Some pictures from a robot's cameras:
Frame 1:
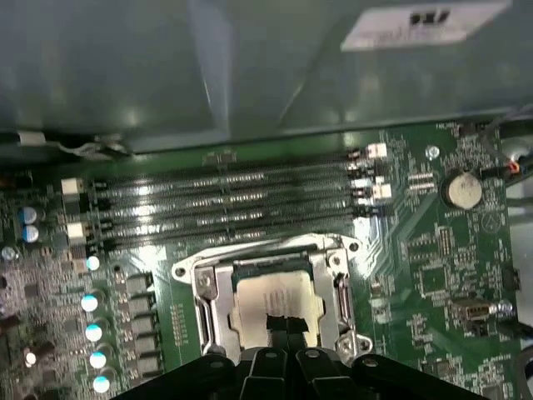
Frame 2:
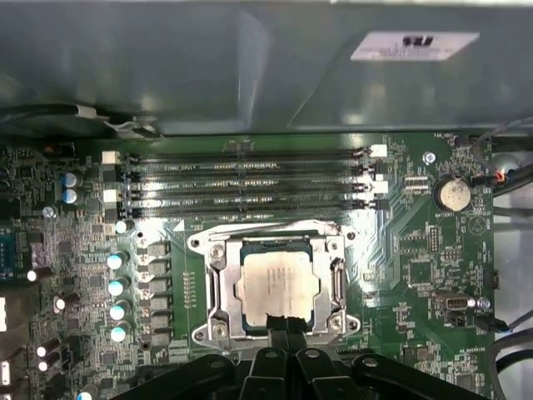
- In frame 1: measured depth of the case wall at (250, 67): 0.084 m
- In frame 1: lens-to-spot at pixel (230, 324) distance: 0.173 m
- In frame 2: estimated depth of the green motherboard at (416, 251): 0.210 m
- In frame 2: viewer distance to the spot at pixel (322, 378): 0.092 m
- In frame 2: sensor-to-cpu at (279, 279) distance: 0.195 m
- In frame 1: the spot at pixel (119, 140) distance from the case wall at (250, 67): 0.100 m
